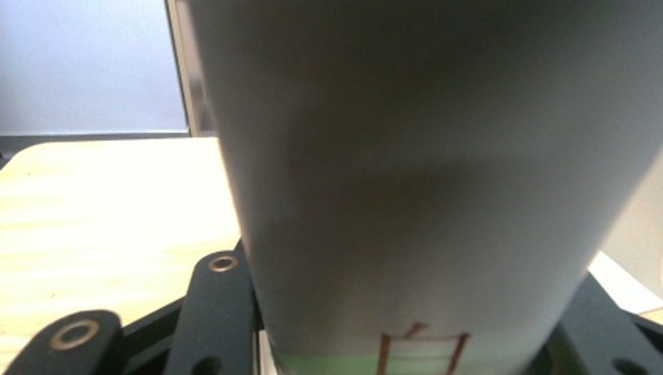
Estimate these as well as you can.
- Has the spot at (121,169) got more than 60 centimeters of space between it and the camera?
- No.
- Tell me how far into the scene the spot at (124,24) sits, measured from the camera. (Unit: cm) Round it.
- 111 centimeters.
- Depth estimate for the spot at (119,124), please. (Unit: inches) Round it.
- 51 inches.
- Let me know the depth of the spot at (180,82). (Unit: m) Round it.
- 1.27 meters.
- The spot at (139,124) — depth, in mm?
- 1316 millimeters.
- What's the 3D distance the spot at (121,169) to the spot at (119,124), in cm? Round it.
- 115 centimeters.
